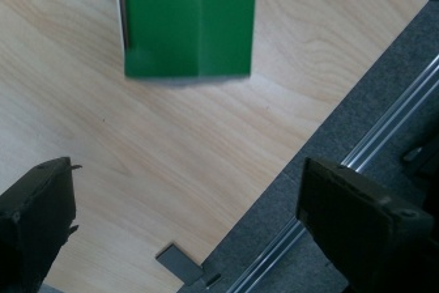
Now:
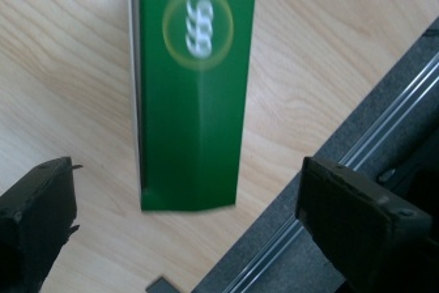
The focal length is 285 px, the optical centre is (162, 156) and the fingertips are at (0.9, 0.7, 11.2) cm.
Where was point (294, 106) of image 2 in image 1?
[315, 48]
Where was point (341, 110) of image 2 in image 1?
[370, 52]
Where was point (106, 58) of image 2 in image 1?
out of view
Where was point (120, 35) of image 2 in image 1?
out of view
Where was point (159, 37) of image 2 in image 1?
out of view
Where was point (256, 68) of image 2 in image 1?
[271, 3]
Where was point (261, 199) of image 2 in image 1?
[279, 156]
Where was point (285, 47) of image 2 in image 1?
out of view
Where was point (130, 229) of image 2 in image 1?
[136, 191]
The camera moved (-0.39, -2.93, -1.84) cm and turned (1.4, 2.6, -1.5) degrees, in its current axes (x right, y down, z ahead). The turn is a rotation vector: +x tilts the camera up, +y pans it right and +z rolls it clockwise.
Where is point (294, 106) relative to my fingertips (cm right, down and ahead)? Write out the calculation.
In image 1: (315, 48)
Lens distortion: small
Corrected for the turn = (315, 48) rotated by (-1.4, -2.6, 1.5) degrees = (300, 62)
Parallax in y = 62 - 106 = -44 px
Pixels from centre = 62 - 156 = -94 px
Depth = (focal length * move down - pixels from centre * move ahead) / parallax = (285 * (-2.93) - (-94) * (-1.84)) / (-44) = (-835.05 - 172.96) / (-44) = -1008.01 / (-44) = 22.9 cm
Right of the camera = (x - centre x) * depth / focal length = (294 - 162) * 22.9 / 285 = 10.6 cm
Down from the camera = (y - centre y) * depth / focal length = (106 - 156) * 22.9 / 285 = -4.0 cm
From the fingertips = (right, down, depth) - fingertips = (10.6, -4.0, 22.9) - (0.9, 0.7, 11.2) = (9.7, -4.7, 11.7) cm
Between the fingers? no
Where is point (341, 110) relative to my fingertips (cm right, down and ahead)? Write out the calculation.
In image 1: (370, 52)
Lens distortion: small
Corrected for the turn = (370, 52) rotated by (-1.4, -2.6, 1.5) degrees = (352, 68)
Parallax in y = 68 - 110 = -42 px
Pixels from centre = 68 - 156 = -88 px
Depth = (focal length * move down - pixels from centre * move ahead) / parallax = (285 * (-2.93) - (-88) * (-1.84)) / (-42) = (-835.05 - 161.92) / (-42) = -996.97 / (-42) = 23.7 cm
Right of the camera = (x - centre x) * depth / focal length = (341 - 162) * 23.7 / 285 = 14.9 cm
Down from the camera = (y - centre y) * depth / focal length = (110 - 156) * 23.7 / 285 = -3.8 cm
From the fingertips = (right, down, depth) - fingertips = (14.9, -3.8, 23.7) - (0.9, 0.7, 11.2) = (14.0, -4.5, 12.5) cm
Between the fingers? no
